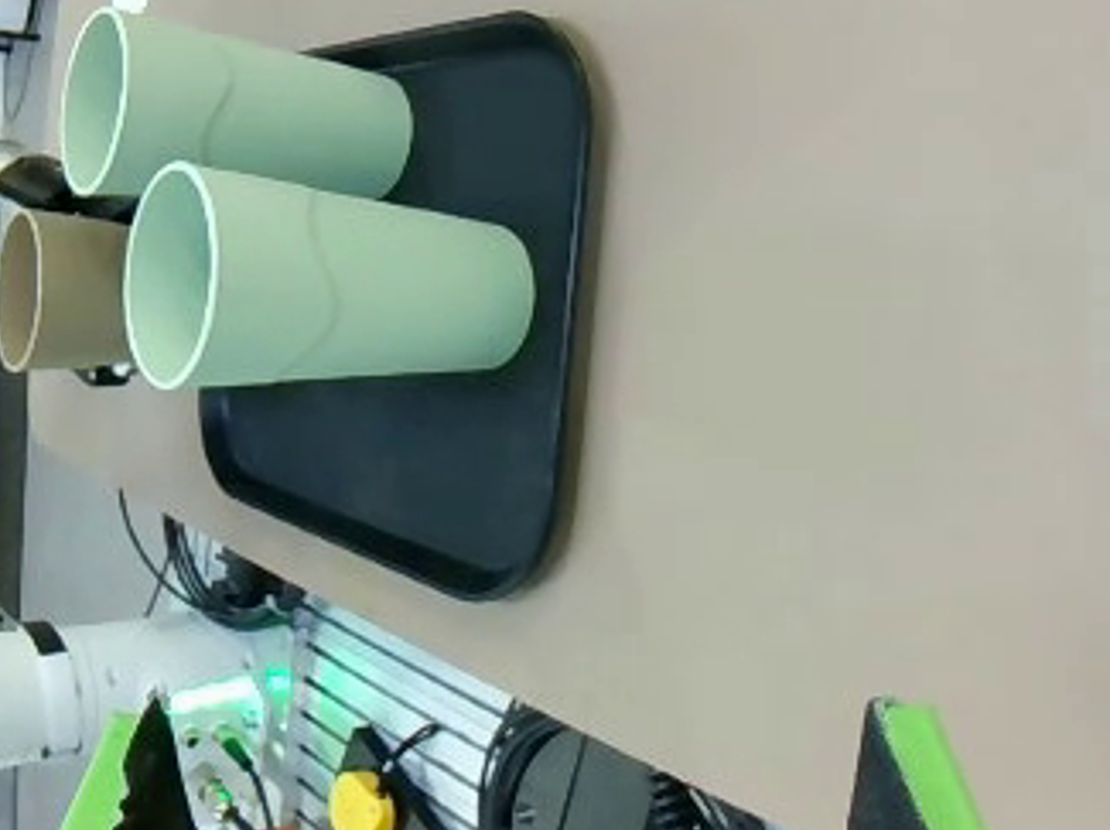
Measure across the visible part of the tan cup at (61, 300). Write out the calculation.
Physical span ≈ 7.9 cm
Endpoints: (61, 216), (61, 367)
Span in the image = 367 − 216 = 151 px
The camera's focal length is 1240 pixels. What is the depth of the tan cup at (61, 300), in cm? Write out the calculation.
Distance from the camera = focal length × physical span / span in the image = 1240 × 7.9 / 151 = 64.9 cm
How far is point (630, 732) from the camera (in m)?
0.490
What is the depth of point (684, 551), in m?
0.469
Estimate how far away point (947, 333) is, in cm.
37.9
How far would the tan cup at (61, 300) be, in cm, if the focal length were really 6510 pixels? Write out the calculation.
Distance from the camera = focal length × physical span / span in the image = 6510 × 7.9 / 151 = 340.6 cm
